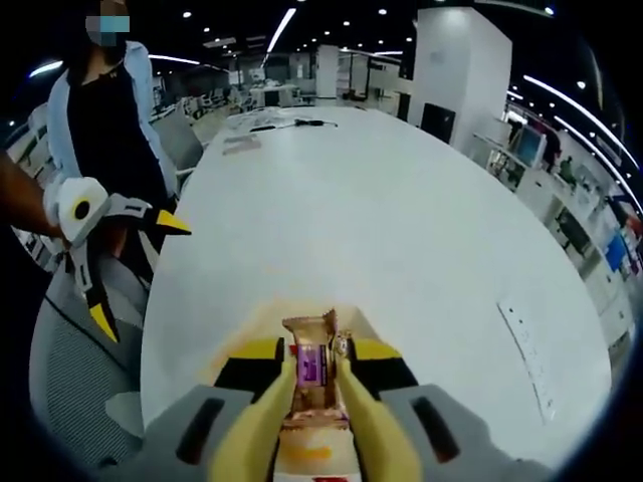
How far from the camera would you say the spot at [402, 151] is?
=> about 70.6 cm
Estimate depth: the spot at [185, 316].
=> about 24.9 cm
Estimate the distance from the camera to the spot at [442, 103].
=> about 187.5 cm
